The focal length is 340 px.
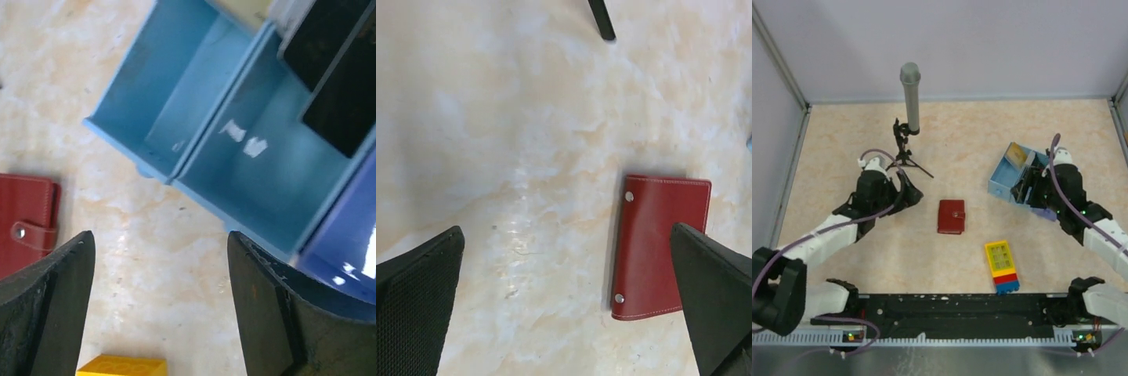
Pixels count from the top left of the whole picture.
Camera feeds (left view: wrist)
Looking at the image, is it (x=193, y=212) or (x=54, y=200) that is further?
(x=54, y=200)

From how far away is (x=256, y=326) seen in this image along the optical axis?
0.103 meters

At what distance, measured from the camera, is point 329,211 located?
0.167m

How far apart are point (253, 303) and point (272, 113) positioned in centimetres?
16.8

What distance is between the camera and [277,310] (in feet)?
0.279

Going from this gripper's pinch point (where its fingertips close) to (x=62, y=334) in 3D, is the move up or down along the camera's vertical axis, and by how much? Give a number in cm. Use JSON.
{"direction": "down", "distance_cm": 2.2}

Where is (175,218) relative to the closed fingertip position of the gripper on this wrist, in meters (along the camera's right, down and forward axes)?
(0.001, 0.003, 0.123)

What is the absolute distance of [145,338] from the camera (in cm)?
27.4

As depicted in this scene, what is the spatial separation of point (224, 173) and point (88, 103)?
14.6cm

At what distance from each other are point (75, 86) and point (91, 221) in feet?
0.418

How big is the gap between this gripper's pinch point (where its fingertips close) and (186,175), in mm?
55

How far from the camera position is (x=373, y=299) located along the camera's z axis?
0.694 feet

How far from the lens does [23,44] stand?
0.339 meters

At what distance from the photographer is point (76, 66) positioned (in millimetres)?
314

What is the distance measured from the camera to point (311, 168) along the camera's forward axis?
0.236 metres

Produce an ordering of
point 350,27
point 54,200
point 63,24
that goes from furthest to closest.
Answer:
point 63,24 → point 54,200 → point 350,27

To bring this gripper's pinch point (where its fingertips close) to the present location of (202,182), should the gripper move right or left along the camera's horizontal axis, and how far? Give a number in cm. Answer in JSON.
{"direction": "right", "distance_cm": 2.1}

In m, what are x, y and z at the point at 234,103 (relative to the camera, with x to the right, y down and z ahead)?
(0.026, -0.047, 0.190)

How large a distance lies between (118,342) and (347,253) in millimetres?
193

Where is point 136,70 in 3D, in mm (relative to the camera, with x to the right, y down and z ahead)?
(-35, -79, 224)

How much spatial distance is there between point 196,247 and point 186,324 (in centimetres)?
6.0

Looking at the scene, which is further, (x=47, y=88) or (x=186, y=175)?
(x=47, y=88)

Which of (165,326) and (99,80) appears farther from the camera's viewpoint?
(99,80)

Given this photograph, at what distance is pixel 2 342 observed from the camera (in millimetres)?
62

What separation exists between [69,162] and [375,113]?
0.246 meters

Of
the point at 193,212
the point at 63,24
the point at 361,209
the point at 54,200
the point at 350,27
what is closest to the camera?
the point at 350,27

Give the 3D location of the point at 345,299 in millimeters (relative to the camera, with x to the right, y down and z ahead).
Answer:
(37, 26, 80)
